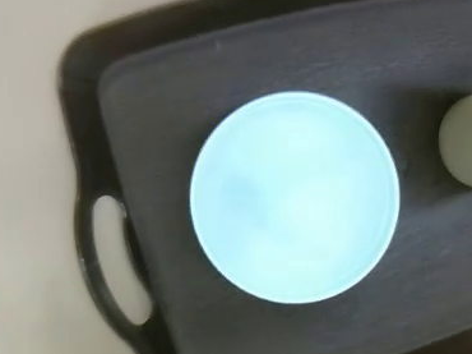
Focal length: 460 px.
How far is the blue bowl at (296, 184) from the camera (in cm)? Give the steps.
Real size: about 13.0 cm
Edges: (294, 92), (294, 303)
Size in pixels = 303 - 92 = 211 px
Distance = focal length * real size / size in pixels = 460 * 13.0 / 211 = 28.3 cm
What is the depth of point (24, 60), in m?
0.240
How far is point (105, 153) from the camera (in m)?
0.266
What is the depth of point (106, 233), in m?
0.275
